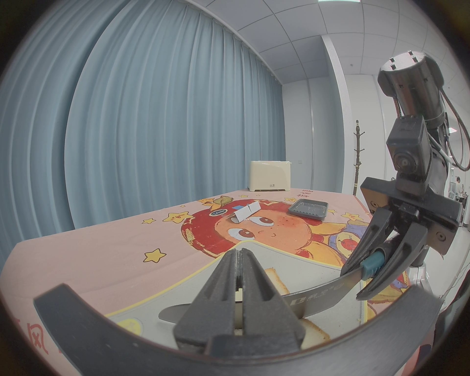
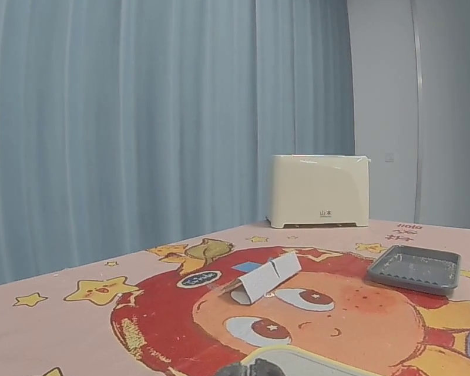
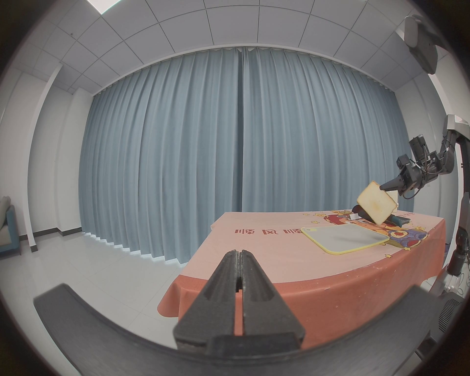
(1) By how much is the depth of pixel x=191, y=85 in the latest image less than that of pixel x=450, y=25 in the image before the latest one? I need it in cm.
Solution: 105.1 centimetres.
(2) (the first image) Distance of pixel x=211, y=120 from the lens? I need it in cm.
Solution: Roughly 103.4 centimetres.
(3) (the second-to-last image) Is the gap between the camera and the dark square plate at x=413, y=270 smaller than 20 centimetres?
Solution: No.
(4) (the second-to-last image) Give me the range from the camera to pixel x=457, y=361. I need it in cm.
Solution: Roughly 17.7 centimetres.
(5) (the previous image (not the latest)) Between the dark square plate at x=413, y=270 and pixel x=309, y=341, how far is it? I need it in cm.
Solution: Roughly 20.8 centimetres.
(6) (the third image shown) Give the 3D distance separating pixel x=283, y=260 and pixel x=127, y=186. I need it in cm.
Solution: Roughly 175.5 centimetres.
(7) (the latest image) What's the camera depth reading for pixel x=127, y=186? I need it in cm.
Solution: Roughly 125.8 centimetres.
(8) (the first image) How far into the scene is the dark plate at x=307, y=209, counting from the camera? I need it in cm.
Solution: Roughly 35.7 centimetres.
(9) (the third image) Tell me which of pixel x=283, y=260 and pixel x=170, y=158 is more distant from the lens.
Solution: Pixel x=170, y=158.
